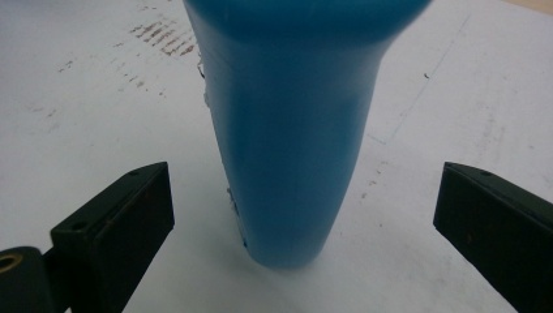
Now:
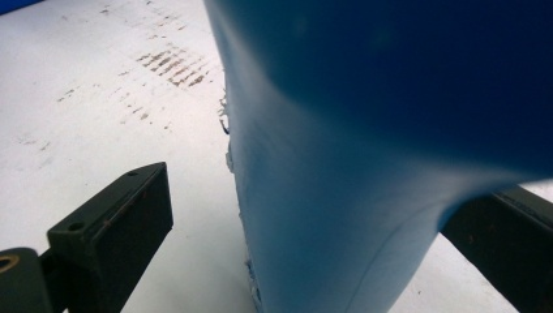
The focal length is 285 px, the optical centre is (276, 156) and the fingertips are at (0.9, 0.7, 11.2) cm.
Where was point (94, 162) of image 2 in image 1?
[97, 126]
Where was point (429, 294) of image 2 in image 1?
[389, 226]
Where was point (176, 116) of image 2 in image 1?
[170, 83]
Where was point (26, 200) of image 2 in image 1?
[40, 159]
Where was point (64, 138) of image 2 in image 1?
[68, 105]
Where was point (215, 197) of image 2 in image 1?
[207, 163]
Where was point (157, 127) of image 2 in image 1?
[152, 93]
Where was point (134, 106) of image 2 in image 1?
[131, 75]
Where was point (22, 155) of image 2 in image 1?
[32, 121]
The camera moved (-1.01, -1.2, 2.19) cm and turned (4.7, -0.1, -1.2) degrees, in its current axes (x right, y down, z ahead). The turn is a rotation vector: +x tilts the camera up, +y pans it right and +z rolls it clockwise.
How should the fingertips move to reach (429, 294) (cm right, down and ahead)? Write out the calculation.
Match in image 1: (389, 226)
Lens distortion: small
Corrected for the turn = (389, 226) rotated by (-4.7, 0.1, 1.2) degrees = (391, 254)
Disparity in y = 254 - 294 = -40 px
Pixels from centre = 254 - 156 = 98 px
Depth = (focal length * move down - pixels from centre * move ahead) / disparity = (285 * (-1.2) - 98 * 2.19) / (-40) = (-342 - 214.62) / (-40) = -556.62 / (-40) = 13.9 cm
Right of the camera ≈ 7.6 cm
Down from the camera ≈ 6.8 cm
From the fingertips = (right, down, depth) - fingertips = (7.6, 6.8, 13.9) - (0.9, 0.7, 11.2) = (6.7, 6.1, 2.7) cm
Is that point where the fingertips would close? no
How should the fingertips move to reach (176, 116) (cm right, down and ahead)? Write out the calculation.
Match in image 1: (170, 83)
Lens distortion: small
Corrected for the turn = (170, 83) rotated by (-4.7, 0.1, 1.2) degrees = (174, 105)
Disparity in y = 105 - 116 = -11 px
Pixels from centre = 105 - 156 = -51 px
Depth = (focal length * move down - pixels from centre * move ahead) / disparity = (285 * (-1.2) - (-51) * 2.19) / (-11) = (-342 - (-111.69)) / (-11) = -230.31 / (-11) = 20.9 cm
Right of the camera = (x - centre x) * depth / focal length = (176 - 276) * 20.9 / 285 = -7.3 cm
Down from the camera = (y - centre y) * depth / focal length = (116 - 156) * 20.9 / 285 = -2.9 cm
From the fingertips = (right, down, depth) - fingertips = (-7.3, -2.9, 20.9) - (0.9, 0.7, 11.2) = (-8.2, -3.6, 9.7) cm
Is that point where the fingertips would close? no
